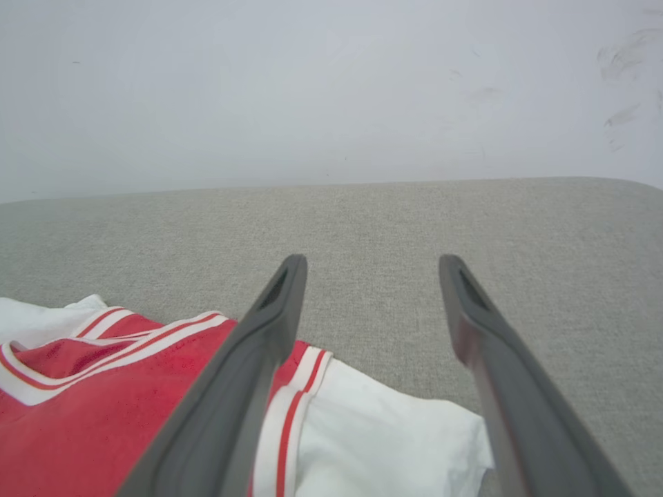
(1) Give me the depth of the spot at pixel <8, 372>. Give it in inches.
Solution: Estimated at 9.1 inches.
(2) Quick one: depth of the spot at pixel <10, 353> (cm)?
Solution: Estimated at 24.3 centimeters.
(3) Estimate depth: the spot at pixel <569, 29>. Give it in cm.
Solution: Estimated at 41.7 centimeters.
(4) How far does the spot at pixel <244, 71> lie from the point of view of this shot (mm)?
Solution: Somewhere near 528 millimeters.
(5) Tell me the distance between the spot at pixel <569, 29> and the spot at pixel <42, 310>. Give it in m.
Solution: I'd say 0.670 meters.
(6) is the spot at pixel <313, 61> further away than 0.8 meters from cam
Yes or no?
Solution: no
